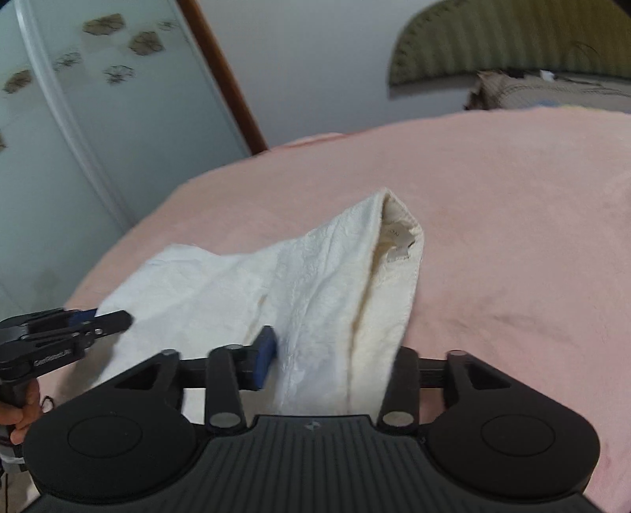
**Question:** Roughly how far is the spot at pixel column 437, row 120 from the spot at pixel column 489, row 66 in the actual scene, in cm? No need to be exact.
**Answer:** approx. 82 cm

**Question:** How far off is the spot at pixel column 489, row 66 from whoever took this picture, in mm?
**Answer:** approx. 799 mm

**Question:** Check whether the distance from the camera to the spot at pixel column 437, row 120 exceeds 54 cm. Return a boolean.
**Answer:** false

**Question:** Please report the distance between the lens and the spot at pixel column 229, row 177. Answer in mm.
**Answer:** approx. 540 mm

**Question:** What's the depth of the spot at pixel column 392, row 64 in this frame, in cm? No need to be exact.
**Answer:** approx. 98 cm

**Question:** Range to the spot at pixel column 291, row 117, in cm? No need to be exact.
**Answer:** approx. 138 cm

